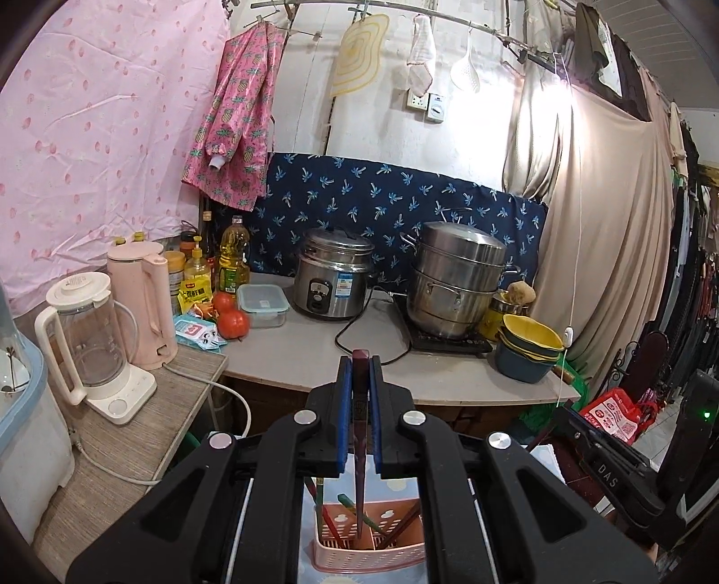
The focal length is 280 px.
estimated depth of the spot at pixel [450, 418]: 79.9 cm
the spot at pixel [301, 292] z distance from camera: 84.7 cm
closer to viewer the spot at pixel [253, 302] vs the spot at pixel [477, 201]: The spot at pixel [253, 302]
lens-to-spot at pixel [225, 122] distance: 68.3 cm
the spot at pixel [311, 423] camera depth: 7.6 cm
the spot at pixel [584, 221] camera depth: 83.4 cm
point-to-point distance the spot at pixel [450, 418]–the spot at pixel [477, 201]: 81.9 cm
